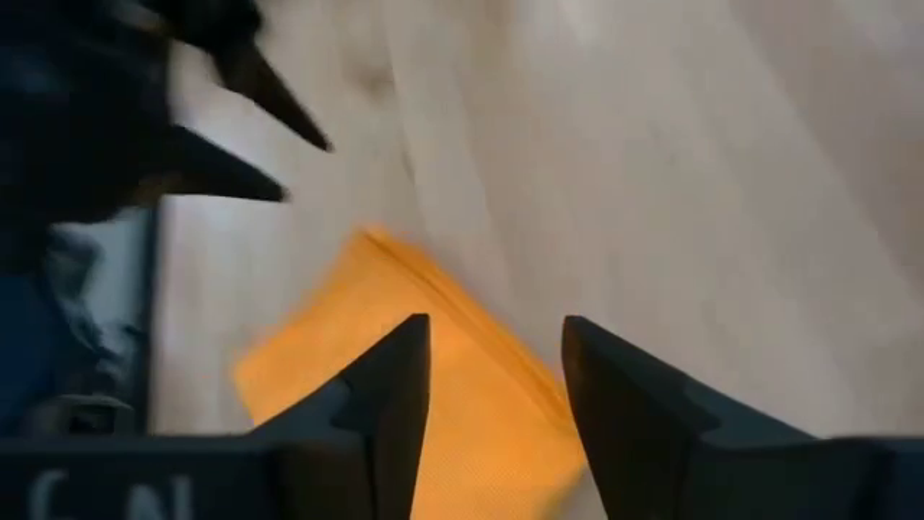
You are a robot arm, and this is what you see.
Only counting the approach direction, the orange towel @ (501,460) is forward of the fingertip plane by 9.4 centimeters.
From the hand camera's perspective, the orange towel is offset from the gripper centerline by 12.5 centimeters down.
